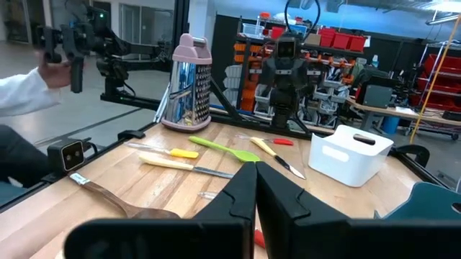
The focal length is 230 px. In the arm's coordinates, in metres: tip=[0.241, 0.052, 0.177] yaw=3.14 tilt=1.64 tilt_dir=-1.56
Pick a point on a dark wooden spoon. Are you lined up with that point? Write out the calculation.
Dark wooden spoon: pixel (135, 212)
Spot straight below the gripper: below the picture
Error right in the picture: about -0.126 m
Error up in the picture: about 0.181 m
Picture right, in the arm's axes = (cos(yaw), sin(yaw)) = (cos(3.14), sin(3.14)) = (-1.000, 0.002)
Picture up, in the arm's axes = (-sin(yaw), cos(yaw)) = (-0.002, -1.000)
Move = error right * picture right + error up * picture up = -0.126 * (-1.000, 0.002) + 0.181 * (-0.002, -1.000) = (0.126, -0.181) m
Goal = tip + move = (0.241, 0.052) + (0.126, -0.181) = (0.367, -0.129) m
Length of the move = sqrt(0.126^2 + (-0.181)^2) = 0.221 m
Lined up (within 0.02 m)? 0.221 >= 0.02, so no
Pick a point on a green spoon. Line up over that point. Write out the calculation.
Green spoon: pixel (245, 155)
Spot straight below the gripper: below the picture
Error right in the picture: about 0.042 m
Error up in the picture: about 0.404 m
Picture right, in the arm's axes = (cos(yaw), sin(yaw)) = (cos(3.14), sin(3.14)) = (-1.000, 0.002)
Picture up, in the arm's axes = (-sin(yaw), cos(yaw)) = (-0.002, -1.000)
Move = error right * picture right + error up * picture up = 0.042 * (-1.000, 0.002) + 0.404 * (-0.002, -1.000) = (-0.043, -0.404) m
Goal = tip + move = (0.241, 0.052) + (-0.043, -0.404) = (0.198, -0.352) m
Length of the move = sqrt((-0.043)^2 + (-0.404)^2) = 0.406 m
Lined up already (within 0.02 m)? 0.406 >= 0.02, so no
